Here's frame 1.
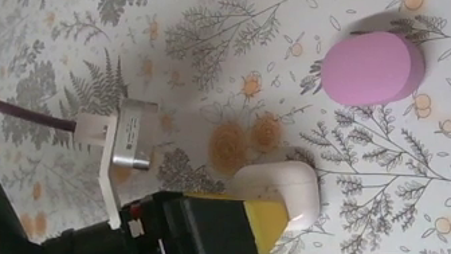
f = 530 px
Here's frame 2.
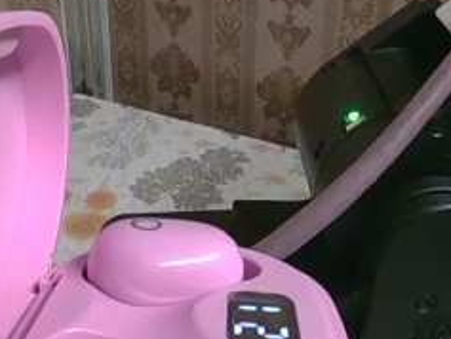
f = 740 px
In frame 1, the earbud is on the right.
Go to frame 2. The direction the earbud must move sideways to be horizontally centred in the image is right.
